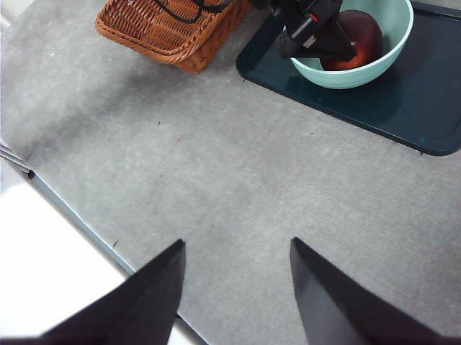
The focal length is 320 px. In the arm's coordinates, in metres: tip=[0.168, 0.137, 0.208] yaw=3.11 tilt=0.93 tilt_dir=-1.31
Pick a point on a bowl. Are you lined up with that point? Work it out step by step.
Bowl: pixel (360, 72)
Spot straight below the gripper: (313, 305)
Gap right in the image ≈ 0.070 m
Gap up in the image ≈ 0.186 m
Image right, in the arm's axes = (cos(yaw), sin(yaw)) = (cos(3.11), sin(3.11)) = (-1.000, 0.032)
Image up, in the arm's axes = (-sin(yaw), cos(yaw)) = (-0.032, -1.000)
Move = gap right × image right + gap up × image up = 0.070 × (-1.000, 0.032) + 0.186 × (-0.032, -1.000) = (-0.076, -0.184) m
Goal = tip + move = (0.168, 0.137) + (-0.076, -0.184) = (0.092, -0.047) m
Length of the move = √((-0.076)² + (-0.184)²) = 0.199 m
Lined up (within 0.02 m)? 0.199 ≥ 0.02, so no
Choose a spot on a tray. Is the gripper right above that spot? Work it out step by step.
Tray: pixel (403, 108)
Spot straight below the gripper: (313, 305)
Gap right in the image ≈ 0.106 m
Gap up in the image ≈ 0.176 m
Image right, in the arm's axes = (cos(yaw), sin(yaw)) = (cos(3.11), sin(3.11)) = (-1.000, 0.032)
Image up, in the arm's axes = (-sin(yaw), cos(yaw)) = (-0.032, -1.000)
Move = gap right × image right + gap up × image up = 0.106 × (-1.000, 0.032) + 0.176 × (-0.032, -1.000) = (-0.112, -0.173) m
Goal = tip + move = (0.168, 0.137) + (-0.112, -0.173) = (0.056, -0.036) m
Length of the move = √((-0.112)² + (-0.173)²) = 0.206 m
Lined up (within 0.02 m)? 0.206 ≥ 0.02, so no
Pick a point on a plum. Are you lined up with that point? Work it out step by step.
Plum: pixel (364, 39)
Spot straight below the gripper: (313, 305)
Gap right in the image ≈ 0.079 m
Gap up in the image ≈ 0.226 m
Image right, in the arm's axes = (cos(yaw), sin(yaw)) = (cos(3.11), sin(3.11)) = (-1.000, 0.032)
Image up, in the arm's axes = (-sin(yaw), cos(yaw)) = (-0.032, -1.000)
Move = gap right × image right + gap up × image up = 0.079 × (-1.000, 0.032) + 0.226 × (-0.032, -1.000) = (-0.086, -0.223) m
Goal = tip + move = (0.168, 0.137) + (-0.086, -0.223) = (0.082, -0.086) m
Length of the move = √((-0.086)² + (-0.223)²) = 0.239 m
Lined up (within 0.02 m)? 0.239 ≥ 0.02, so no
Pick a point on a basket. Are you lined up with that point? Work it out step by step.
Basket: pixel (166, 29)
Spot straight below the gripper: (313, 305)
Gap right in the image ≈ -0.170 m
Gap up in the image ≈ 0.379 m
Image right, in the arm's axes = (cos(yaw), sin(yaw)) = (cos(3.11), sin(3.11)) = (-1.000, 0.032)
Image up, in the arm's axes = (-sin(yaw), cos(yaw)) = (-0.032, -1.000)
Move = gap right × image right + gap up × image up = -0.170 × (-1.000, 0.032) + 0.379 × (-0.032, -1.000) = (0.158, -0.384) m
Goal = tip + move = (0.168, 0.137) + (0.158, -0.384) = (0.326, -0.247) m
Length of the move = √(0.158² + (-0.384)²) = 0.415 m
Lined up (within 0.02 m)? 0.415 ≥ 0.02, so no
